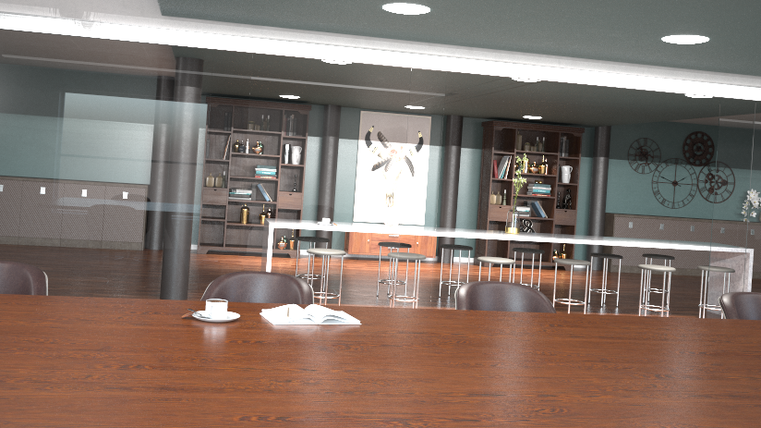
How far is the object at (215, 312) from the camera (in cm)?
249.7
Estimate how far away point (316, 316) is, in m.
2.587
